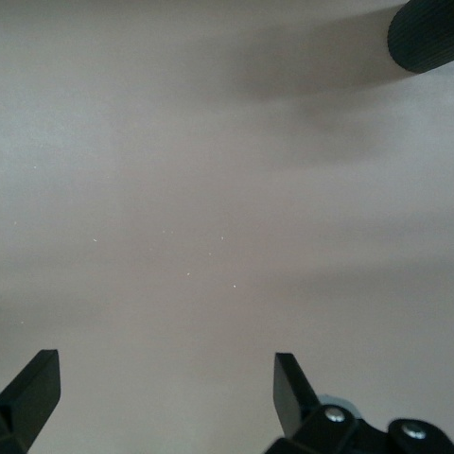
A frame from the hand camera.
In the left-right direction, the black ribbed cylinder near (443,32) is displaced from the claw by 27.6 cm to the right.
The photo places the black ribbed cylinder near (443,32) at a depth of 38.3 cm.
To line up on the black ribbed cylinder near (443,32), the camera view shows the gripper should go up.
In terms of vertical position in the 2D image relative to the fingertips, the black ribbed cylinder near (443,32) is further up.
